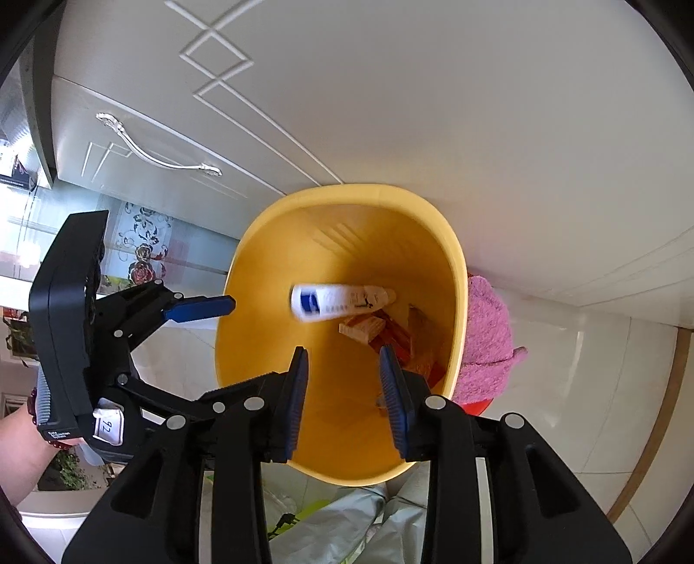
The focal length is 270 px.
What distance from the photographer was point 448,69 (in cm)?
6.5

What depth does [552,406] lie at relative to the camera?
41.8 cm

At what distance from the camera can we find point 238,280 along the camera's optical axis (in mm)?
243

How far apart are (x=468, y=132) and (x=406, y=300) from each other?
27.9cm

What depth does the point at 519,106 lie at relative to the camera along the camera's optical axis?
0.068 m

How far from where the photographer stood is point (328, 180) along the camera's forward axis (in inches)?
7.77

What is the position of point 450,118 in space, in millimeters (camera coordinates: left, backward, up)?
(-45, -92, 71)

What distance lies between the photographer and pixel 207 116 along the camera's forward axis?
122 mm

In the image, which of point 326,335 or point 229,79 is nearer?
point 229,79

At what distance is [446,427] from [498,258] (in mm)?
265

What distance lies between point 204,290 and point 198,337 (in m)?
0.406

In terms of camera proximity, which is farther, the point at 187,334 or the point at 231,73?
the point at 187,334

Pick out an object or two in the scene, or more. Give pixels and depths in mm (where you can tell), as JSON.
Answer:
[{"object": "pale plastic bag", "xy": [347, 521]}, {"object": "blurred white-and-blue tube", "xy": [338, 300]}, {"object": "yellow bin", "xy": [360, 191], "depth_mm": 182}, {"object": "silver handle", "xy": [161, 161]}, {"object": "red packet", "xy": [396, 339]}, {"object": "pink towel", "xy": [486, 343], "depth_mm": 315}]

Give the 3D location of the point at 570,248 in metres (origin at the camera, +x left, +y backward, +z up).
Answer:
(-0.197, -0.171, 0.032)

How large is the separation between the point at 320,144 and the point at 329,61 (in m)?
0.071

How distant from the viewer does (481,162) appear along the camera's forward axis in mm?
117

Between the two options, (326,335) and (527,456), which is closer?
(527,456)

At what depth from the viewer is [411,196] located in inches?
6.37
